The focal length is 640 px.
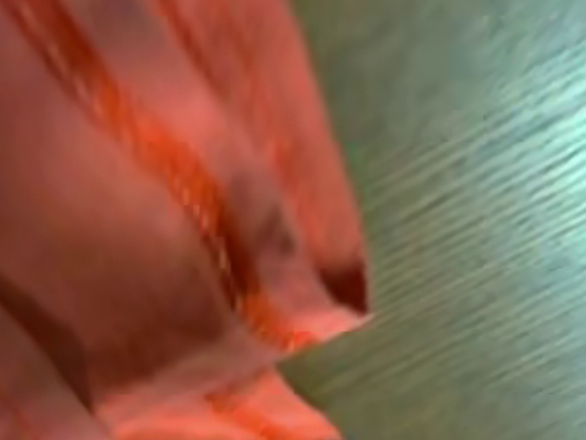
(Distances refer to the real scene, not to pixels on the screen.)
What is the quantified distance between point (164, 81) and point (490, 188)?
0.06 m

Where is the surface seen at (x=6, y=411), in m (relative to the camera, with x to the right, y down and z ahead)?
(-0.051, 0.034, 0.118)

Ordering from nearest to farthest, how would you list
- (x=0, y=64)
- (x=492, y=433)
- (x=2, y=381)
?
(x=0, y=64) < (x=2, y=381) < (x=492, y=433)

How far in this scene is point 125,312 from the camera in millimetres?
112

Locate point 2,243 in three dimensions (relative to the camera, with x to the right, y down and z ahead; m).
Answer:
(-0.046, 0.004, 0.106)

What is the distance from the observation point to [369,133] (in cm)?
10.4

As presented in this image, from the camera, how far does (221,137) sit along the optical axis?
101 millimetres

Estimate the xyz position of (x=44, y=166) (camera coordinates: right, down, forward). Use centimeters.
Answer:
(-3.7, -0.8, 10.0)

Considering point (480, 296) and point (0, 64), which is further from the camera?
point (480, 296)

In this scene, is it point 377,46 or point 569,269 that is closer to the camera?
point 377,46

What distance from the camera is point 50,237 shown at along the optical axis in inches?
4.17

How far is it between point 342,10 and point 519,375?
0.282 feet

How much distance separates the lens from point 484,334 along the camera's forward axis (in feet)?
0.42

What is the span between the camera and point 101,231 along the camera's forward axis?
0.11 metres

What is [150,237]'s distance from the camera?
0.347 feet

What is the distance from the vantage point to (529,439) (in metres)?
0.14

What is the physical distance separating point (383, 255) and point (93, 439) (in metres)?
0.07

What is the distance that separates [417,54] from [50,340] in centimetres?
7.8

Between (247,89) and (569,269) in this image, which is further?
(569,269)

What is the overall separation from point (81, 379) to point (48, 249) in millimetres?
26

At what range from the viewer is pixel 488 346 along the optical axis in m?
0.13

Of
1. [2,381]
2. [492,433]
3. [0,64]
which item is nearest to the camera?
[0,64]

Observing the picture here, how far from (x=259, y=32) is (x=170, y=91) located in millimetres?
16
